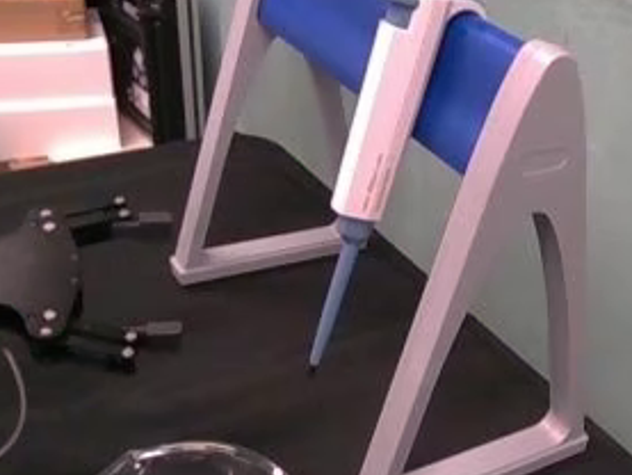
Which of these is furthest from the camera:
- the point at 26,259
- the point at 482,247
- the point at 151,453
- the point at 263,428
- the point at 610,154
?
the point at 610,154

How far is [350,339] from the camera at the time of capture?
0.653 metres

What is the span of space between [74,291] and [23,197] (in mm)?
362

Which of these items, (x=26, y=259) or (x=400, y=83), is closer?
(x=400, y=83)

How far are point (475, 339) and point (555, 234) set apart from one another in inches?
8.85

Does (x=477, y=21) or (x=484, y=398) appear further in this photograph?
(x=484, y=398)

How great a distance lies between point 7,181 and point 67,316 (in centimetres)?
40.7

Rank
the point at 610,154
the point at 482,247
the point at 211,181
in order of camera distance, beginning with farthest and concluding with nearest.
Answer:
the point at 610,154 → the point at 211,181 → the point at 482,247

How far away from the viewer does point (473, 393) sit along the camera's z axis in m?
0.604

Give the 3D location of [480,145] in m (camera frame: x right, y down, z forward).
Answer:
(0.076, -0.042, 0.416)

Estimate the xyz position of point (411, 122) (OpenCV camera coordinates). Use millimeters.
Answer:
(50, -58, 463)

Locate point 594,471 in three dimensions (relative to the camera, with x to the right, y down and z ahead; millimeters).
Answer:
(175, 147, 541)

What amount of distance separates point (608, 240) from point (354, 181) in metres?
0.516

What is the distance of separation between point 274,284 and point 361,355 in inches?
4.33

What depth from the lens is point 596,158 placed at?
893mm

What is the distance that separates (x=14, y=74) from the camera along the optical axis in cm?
176.4

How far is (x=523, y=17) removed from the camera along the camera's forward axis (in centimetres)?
94.8

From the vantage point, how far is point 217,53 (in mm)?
1742

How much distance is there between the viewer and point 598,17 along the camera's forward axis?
2.798 ft

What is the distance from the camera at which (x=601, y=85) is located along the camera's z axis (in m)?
0.867

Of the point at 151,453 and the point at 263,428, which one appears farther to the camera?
the point at 263,428

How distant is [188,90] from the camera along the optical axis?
1.775 metres

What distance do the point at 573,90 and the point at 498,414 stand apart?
26.2cm
